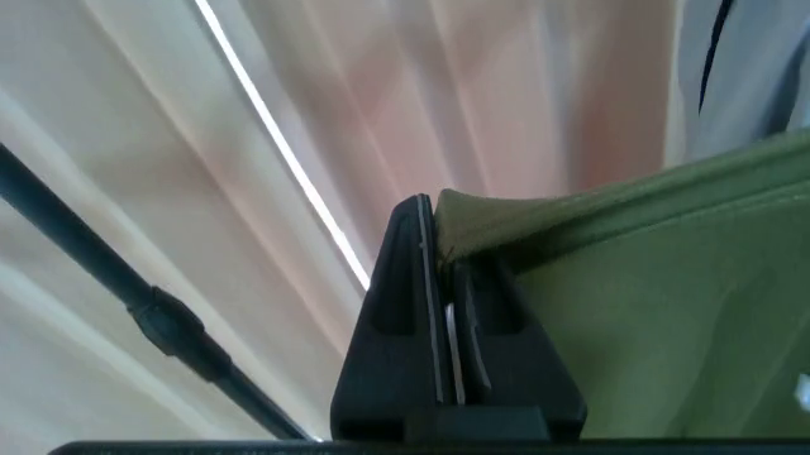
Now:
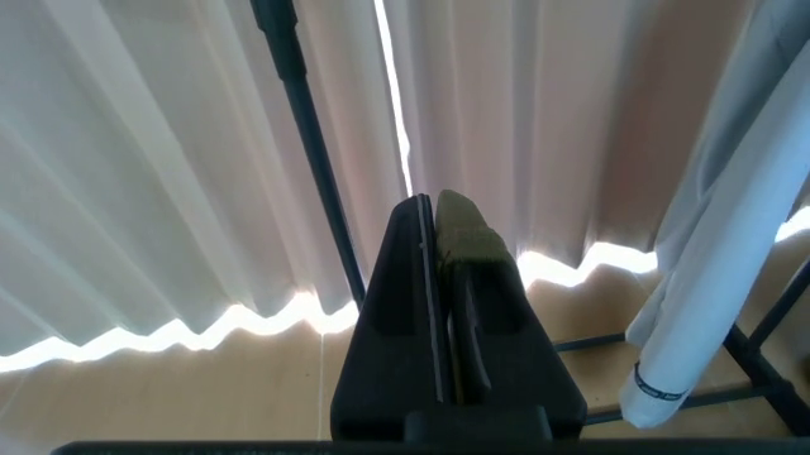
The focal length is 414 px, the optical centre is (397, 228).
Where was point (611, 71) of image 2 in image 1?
[556, 168]
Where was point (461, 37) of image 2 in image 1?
[396, 180]
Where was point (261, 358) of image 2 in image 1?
out of view
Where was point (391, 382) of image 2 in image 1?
on the gripper
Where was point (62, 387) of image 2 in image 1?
out of view
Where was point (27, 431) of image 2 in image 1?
out of view
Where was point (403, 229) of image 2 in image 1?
on the gripper
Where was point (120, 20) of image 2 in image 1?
[46, 268]
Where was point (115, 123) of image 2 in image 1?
[68, 351]
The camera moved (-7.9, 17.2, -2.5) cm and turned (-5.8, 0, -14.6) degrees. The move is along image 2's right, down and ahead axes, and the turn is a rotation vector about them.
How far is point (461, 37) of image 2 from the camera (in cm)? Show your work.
In image 1: (396, 180)
Lens distortion: small
Without the rotation = (396, 180) rotated by (5.8, 0, 14.6) degrees = (414, 139)
Shift in y = 139 - 37 = 102 px
Pixels from centre = 139 - 228 = -89 px
Depth = (focal length * move down - pixels from centre * move ahead) / shift = (414 * 17.2 - (-89) * (-2.5)) / 102 = (7120.8 - 222.5) / 102 = 6898.3 / 102 = 67.6 cm
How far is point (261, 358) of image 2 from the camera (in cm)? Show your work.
In image 1: out of view, so can't triangulate
Estimated depth ~ 101.2 cm
